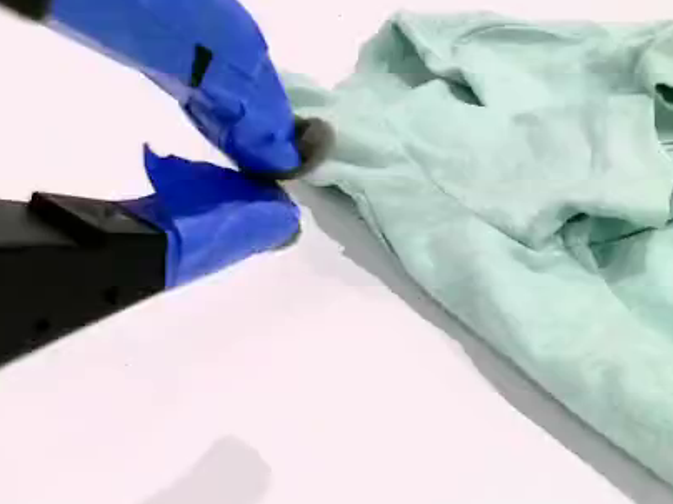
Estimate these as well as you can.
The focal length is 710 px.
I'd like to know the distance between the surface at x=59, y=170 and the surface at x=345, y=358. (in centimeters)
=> Roughly 16.3 centimeters.
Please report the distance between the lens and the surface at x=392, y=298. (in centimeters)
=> 17.9 centimeters.
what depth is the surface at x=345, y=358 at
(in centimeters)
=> 16.3 centimeters.
